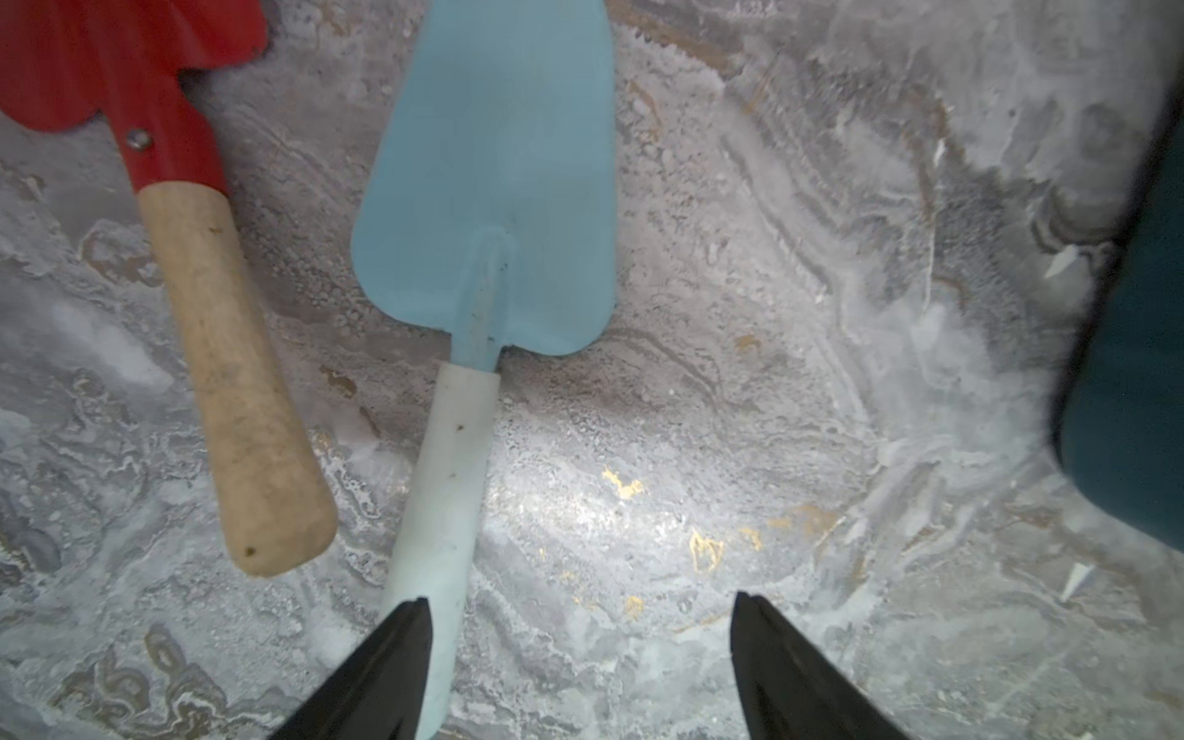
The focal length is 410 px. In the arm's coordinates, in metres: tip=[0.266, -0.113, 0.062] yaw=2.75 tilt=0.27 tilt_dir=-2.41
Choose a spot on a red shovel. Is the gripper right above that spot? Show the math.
Red shovel: at (88, 55)
Spot straight below the gripper: (564, 501)
Gap right in the picture ≈ -0.111 m
Gap up in the picture ≈ 0.120 m
Picture right, in the arm's axes = (cos(yaw), sin(yaw)) = (cos(2.75), sin(2.75)) = (-0.924, 0.382)
Picture up, in the arm's axes = (-sin(yaw), cos(yaw)) = (-0.382, -0.924)
Move = gap right * picture right + gap up * picture up = -0.111 * (-0.924, 0.382) + 0.120 * (-0.382, -0.924) = (0.057, -0.153) m
New position = tip + move = (0.266, -0.113) + (0.057, -0.153) = (0.323, -0.266) m
Length of the move = sqrt(0.057^2 + (-0.153)^2) = 0.163 m
Lined up (within 0.02 m)? 0.163 >= 0.02, so no
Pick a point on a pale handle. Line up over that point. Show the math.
Pale handle: at (277, 512)
Spot straight below the gripper: (564, 501)
Gap right in the picture ≈ -0.068 m
Gap up in the picture ≈ 0.023 m, ignoring height (the point only appears below the landing spot because of the viewpoint)
Picture right, in the arm's axes = (cos(yaw), sin(yaw)) = (cos(2.75), sin(2.75)) = (-0.924, 0.382)
Picture up, in the arm's axes = (-sin(yaw), cos(yaw)) = (-0.382, -0.924)
Move = gap right * picture right + gap up * picture up = -0.068 * (-0.924, 0.382) + 0.023 * (-0.382, -0.924) = (0.054, -0.047) m
New position = tip + move = (0.266, -0.113) + (0.054, -0.047) = (0.320, -0.160) m
Length of the move = sqrt(0.054^2 + (-0.047)^2) = 0.072 m
Lined up before moving (within 0.02 m)? 0.072 >= 0.02, so no
